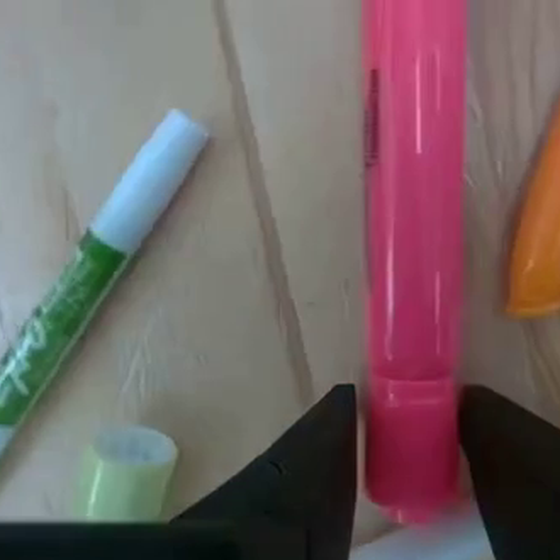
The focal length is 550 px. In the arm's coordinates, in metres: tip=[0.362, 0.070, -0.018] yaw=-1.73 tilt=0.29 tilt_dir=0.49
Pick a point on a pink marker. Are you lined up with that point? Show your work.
Pink marker: at (413, 255)
Where the gripper would land: (413, 401)
Offset right in the image ≈ 0.000 m
Offset up in the image ≈ 0.029 m
Image right, in the arm's axes = (cos(yaw), sin(yaw)) = (cos(-1.73), sin(-1.73)) = (-0.159, -0.987)
Image up, in the arm's axes = (-sin(yaw), cos(yaw)) = (0.987, -0.159)
Move = offset right × image right + offset up × image up = 0.000 × (-0.159, -0.987) + 0.029 × (0.987, -0.159) = (0.029, -0.005) m
Target = tip + move = (0.362, 0.070) + (0.029, -0.005) = (0.391, 0.065) m
Length of the move = √(0.029² + (-0.005)²) = 0.029 m
Lined up (within 0.02 m)? 0.029 ≥ 0.02, so no
